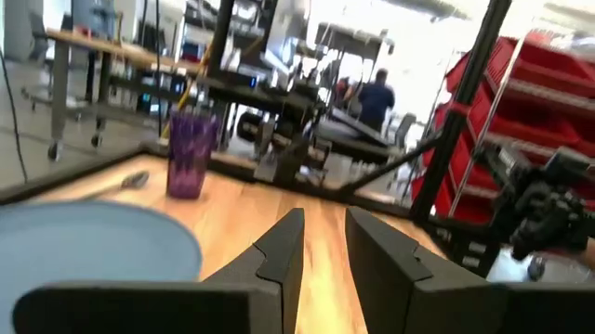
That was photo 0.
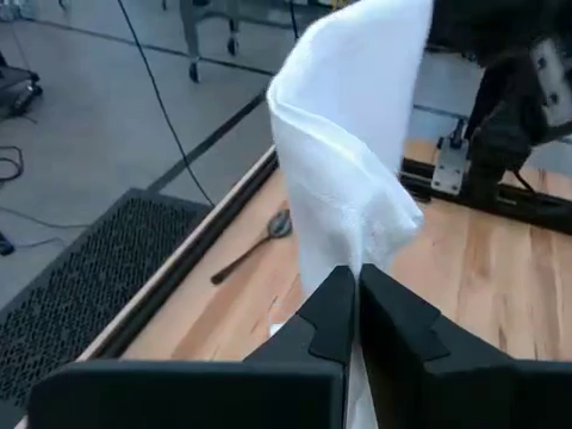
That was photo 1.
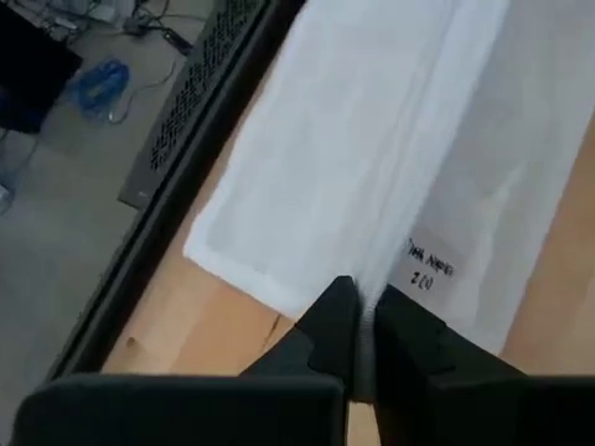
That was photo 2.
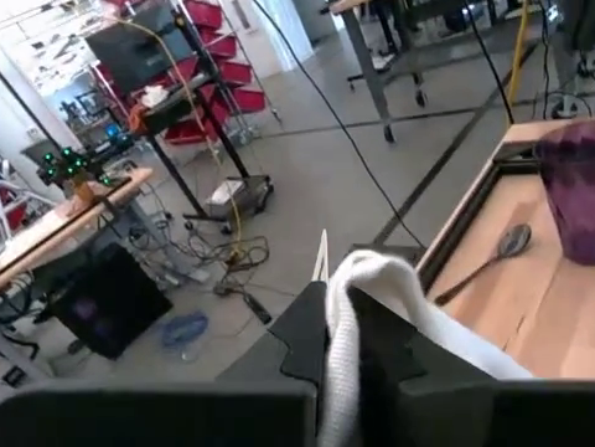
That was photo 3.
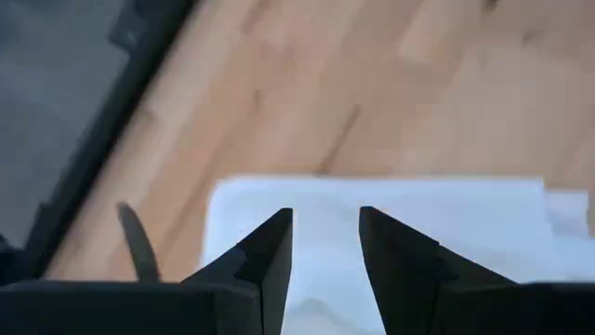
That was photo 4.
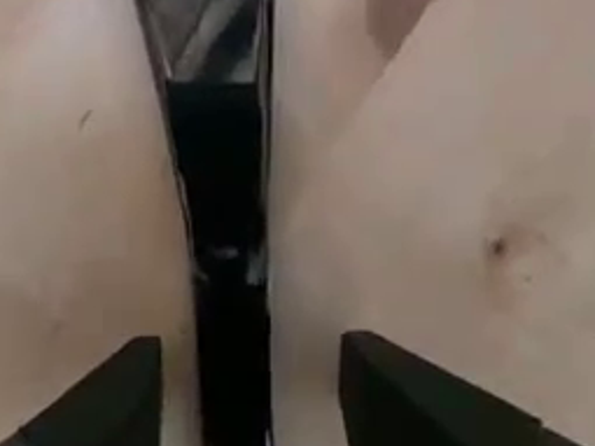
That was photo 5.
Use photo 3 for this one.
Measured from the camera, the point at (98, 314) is 223 cm away.
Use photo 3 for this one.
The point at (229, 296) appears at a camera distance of 228 cm.
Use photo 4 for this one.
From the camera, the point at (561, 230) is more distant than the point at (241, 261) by 11 cm.
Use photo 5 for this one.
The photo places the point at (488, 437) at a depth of 8 cm.
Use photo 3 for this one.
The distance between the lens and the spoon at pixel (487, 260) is 57 cm.
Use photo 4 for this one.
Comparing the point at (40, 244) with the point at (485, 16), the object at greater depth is the point at (40, 244).
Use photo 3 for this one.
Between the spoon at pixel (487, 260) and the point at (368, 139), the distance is 270 cm.
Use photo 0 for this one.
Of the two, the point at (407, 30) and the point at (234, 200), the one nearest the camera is the point at (234, 200).
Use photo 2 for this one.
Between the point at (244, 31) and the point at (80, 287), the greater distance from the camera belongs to the point at (80, 287).
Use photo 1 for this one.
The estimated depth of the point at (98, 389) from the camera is 4 cm.
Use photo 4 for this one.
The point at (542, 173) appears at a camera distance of 19 cm.
